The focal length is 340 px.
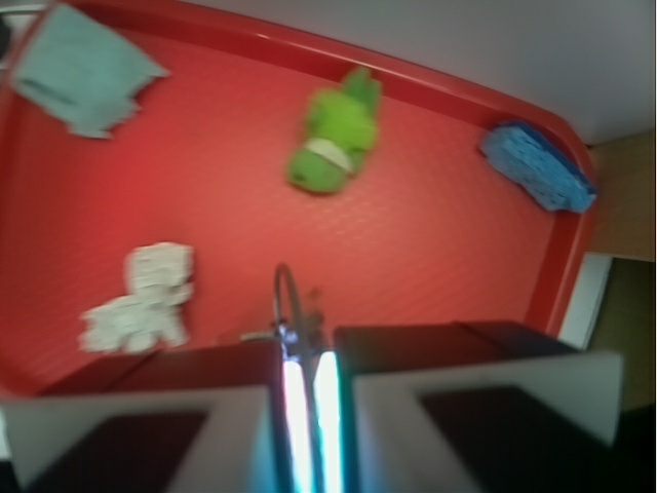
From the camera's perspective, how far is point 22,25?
19.9 cm

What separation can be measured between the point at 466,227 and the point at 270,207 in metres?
0.128

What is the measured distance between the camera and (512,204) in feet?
0.716

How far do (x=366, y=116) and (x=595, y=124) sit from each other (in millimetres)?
145

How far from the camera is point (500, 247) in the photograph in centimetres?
22.0

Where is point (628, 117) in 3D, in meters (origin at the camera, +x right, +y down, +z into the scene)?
(0.180, -0.076, 0.172)

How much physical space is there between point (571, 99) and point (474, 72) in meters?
0.057

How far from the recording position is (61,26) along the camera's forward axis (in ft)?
0.600

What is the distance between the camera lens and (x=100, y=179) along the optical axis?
21.0 centimetres

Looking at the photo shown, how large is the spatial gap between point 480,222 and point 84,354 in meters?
0.278

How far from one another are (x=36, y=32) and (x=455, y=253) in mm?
304

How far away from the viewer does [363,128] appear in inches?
7.31

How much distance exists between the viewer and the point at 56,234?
0.212m

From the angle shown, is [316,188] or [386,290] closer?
[316,188]

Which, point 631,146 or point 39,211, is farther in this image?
point 39,211

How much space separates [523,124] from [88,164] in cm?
26.7

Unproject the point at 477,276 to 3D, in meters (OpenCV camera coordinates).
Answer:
(0.110, 0.017, 0.222)

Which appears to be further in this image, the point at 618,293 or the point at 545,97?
the point at 618,293

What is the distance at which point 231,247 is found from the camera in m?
0.216

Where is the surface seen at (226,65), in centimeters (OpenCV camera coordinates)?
(-5.4, -11.6, 20.7)

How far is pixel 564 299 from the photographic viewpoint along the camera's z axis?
21.1 cm
